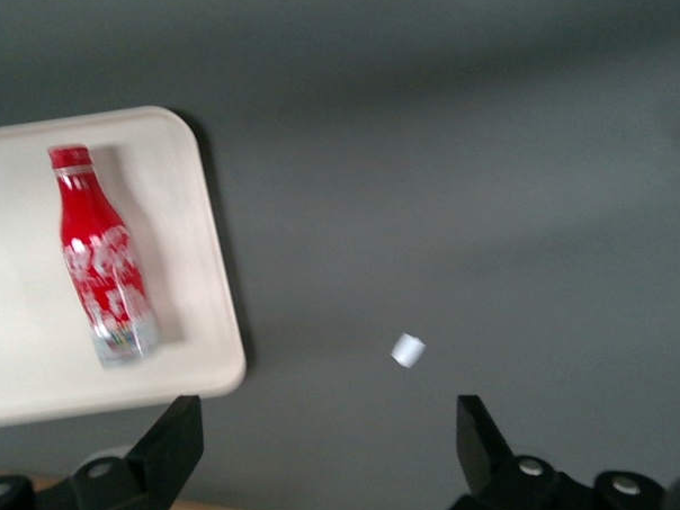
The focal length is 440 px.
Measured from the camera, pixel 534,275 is 41.1 cm away.
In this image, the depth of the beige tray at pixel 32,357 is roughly 42.5 cm.
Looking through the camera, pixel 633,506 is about 8.1 cm away.
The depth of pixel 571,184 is 39.0 cm.
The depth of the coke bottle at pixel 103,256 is 35.5 cm.
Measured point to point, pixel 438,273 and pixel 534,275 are 9.3 cm apart.
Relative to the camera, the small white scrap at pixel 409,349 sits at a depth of 42.8 cm.
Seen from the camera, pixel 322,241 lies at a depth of 40.2 cm.
